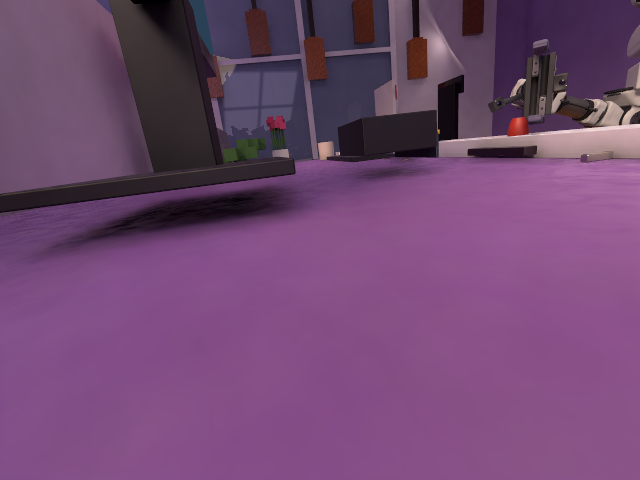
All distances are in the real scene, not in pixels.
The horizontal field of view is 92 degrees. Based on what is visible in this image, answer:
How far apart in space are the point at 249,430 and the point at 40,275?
22.3cm

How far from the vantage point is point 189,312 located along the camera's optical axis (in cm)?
13.1

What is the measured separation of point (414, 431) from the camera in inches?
2.59

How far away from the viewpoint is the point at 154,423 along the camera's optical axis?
7.6 centimetres

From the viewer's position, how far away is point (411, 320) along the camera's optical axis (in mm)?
106

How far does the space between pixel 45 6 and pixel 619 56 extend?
17.021ft

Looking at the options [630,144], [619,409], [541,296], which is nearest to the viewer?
[619,409]

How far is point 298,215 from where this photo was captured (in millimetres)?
303

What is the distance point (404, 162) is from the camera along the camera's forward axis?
816 mm

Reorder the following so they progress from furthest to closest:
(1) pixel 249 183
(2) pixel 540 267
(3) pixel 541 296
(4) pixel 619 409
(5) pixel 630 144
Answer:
(1) pixel 249 183 > (5) pixel 630 144 > (2) pixel 540 267 > (3) pixel 541 296 > (4) pixel 619 409

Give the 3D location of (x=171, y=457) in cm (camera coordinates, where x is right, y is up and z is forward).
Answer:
(-3.2, -4.7, 6.7)

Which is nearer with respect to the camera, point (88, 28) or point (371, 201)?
point (371, 201)

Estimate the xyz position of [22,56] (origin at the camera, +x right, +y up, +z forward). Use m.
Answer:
(-0.780, 0.481, 0.809)

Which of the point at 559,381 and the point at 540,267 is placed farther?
the point at 540,267

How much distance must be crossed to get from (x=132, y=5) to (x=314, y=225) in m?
0.340

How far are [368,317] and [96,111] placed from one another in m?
1.413

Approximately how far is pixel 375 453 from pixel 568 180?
0.363 meters

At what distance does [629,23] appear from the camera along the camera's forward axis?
339.5 cm

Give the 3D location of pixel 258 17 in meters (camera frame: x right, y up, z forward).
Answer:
(-0.769, 2.783, 3.857)

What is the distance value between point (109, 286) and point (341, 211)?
0.194 metres

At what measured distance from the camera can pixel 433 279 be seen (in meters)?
0.134

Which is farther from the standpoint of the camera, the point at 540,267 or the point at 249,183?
the point at 249,183

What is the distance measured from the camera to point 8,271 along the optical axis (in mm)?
229
